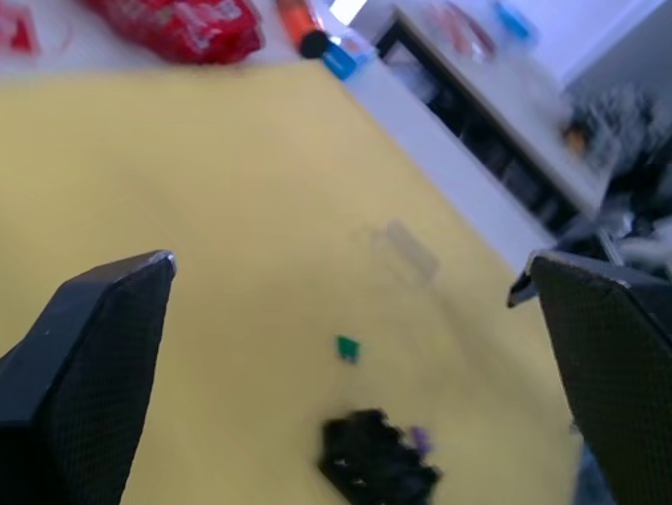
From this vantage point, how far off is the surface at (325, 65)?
The surface at (325, 65) sits about 28.6 in away.

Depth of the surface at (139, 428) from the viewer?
That's 3.2 in.

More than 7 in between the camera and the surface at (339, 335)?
Yes.

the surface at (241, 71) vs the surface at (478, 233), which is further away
I'd go with the surface at (478, 233).

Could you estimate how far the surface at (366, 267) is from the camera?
Its depth is about 17.8 in.

